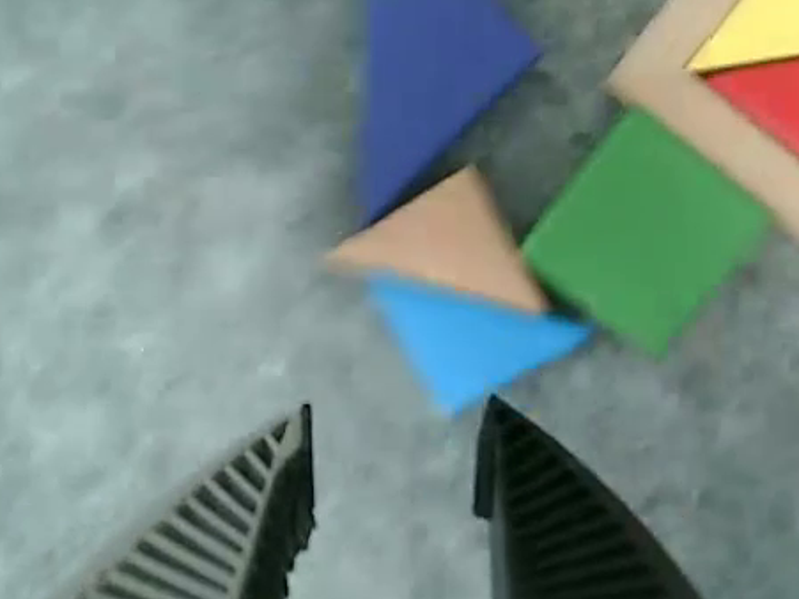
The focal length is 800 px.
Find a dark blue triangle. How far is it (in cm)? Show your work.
Location: (447, 48)
Edge pixels: (369, 57), (534, 61)
Span in the image = sqrt((534 - 369)**2 + (61 - 57)**2) = 165 px
Real span ~ 3.0 cm
Depth = focal length * real span / span in the image = 800 * 3.0 / 165 = 14.5 cm
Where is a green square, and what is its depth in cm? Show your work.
Location: (649, 229)
Edge pixels: (587, 310), (707, 161)
Span in the image = sqrt((707 - 587)**2 + (310 - 161)**2) = 191 px
Real span ~ 3.5 cm
Depth = focal length * real span / span in the image = 800 * 3.5 / 191 = 14.7 cm
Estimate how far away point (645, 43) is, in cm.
14.8
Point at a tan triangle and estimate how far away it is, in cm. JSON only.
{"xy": [447, 240], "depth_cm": 15.8}
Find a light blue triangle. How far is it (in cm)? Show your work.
Location: (466, 344)
Edge pixels: (454, 412), (482, 300)
Span in the image = sqrt((482 - 454)**2 + (412 - 300)**2) = 115 px
Real span ~ 2.4 cm
Depth = focal length * real span / span in the image = 800 * 2.4 / 115 = 16.7 cm
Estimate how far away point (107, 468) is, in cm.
19.1
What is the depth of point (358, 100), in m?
0.17
